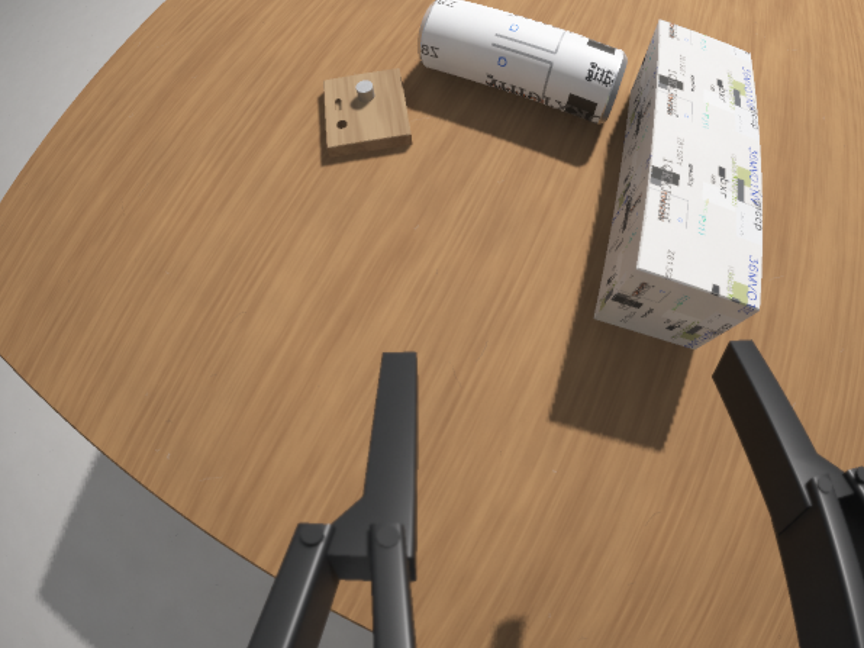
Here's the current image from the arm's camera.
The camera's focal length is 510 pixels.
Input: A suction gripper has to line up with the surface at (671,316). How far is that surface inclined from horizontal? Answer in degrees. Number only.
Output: 90
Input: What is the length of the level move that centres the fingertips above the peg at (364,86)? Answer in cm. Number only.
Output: 22.6
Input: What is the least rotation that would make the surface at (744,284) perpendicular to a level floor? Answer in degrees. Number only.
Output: 90
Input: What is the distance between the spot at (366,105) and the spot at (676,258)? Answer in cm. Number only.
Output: 21.8
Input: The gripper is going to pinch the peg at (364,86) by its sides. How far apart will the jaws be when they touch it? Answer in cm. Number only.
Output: 1.1
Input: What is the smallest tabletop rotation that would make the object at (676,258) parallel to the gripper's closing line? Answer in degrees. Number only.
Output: 71
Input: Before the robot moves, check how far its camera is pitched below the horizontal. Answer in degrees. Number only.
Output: 73
